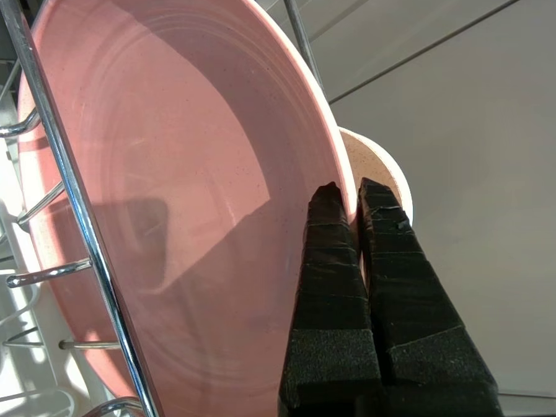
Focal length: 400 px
further back: the surface at <274, 142> or the surface at <475, 26>:
the surface at <475, 26>
further back: the surface at <276, 202> or the surface at <373, 53>:
the surface at <373, 53>
further back: the surface at <506, 232> or the surface at <344, 30>:
the surface at <344, 30>
